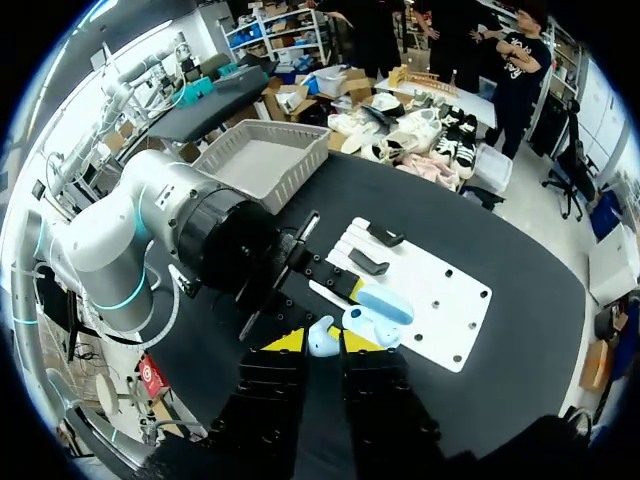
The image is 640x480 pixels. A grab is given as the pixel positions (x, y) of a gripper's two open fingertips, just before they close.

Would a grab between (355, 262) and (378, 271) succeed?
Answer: No

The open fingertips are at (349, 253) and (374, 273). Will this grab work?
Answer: No

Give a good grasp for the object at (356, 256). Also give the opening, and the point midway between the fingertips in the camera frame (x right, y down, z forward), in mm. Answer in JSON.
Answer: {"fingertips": [[360, 276], [372, 256]], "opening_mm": 41, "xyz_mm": [70, 26, 343]}

